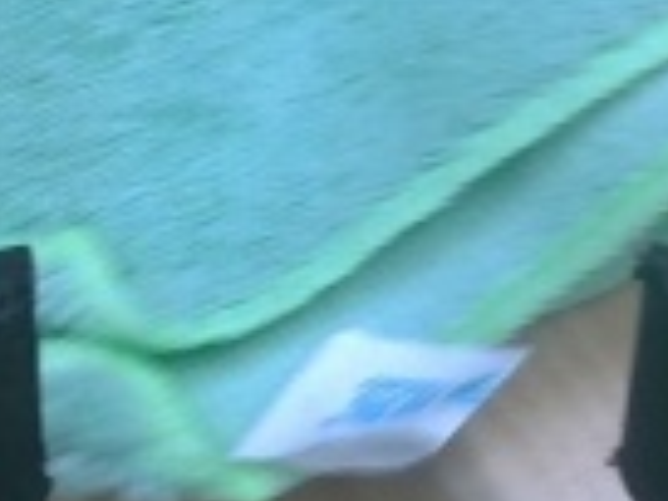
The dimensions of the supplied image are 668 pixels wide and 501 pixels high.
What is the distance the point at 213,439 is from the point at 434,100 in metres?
0.06

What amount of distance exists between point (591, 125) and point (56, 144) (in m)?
0.08

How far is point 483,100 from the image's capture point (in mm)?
154

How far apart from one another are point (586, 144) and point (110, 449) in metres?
0.08

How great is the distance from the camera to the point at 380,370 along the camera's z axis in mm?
135

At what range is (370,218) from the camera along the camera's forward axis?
0.15m

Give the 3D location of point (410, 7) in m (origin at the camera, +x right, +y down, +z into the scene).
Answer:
(0.011, -0.037, 0.166)

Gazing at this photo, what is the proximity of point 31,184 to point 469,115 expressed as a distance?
6.5cm

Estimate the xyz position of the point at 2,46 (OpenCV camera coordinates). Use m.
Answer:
(-0.054, -0.033, 0.170)

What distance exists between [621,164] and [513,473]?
4.4 cm

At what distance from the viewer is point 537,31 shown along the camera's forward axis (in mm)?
158

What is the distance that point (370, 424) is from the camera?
135 mm

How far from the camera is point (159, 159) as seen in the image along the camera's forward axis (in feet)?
0.52

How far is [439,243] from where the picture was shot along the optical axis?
0.15 meters

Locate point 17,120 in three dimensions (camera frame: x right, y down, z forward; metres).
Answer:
(-0.050, -0.020, 0.163)

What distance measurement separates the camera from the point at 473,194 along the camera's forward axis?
0.15 metres

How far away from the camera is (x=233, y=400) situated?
0.453ft

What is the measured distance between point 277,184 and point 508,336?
3.9cm
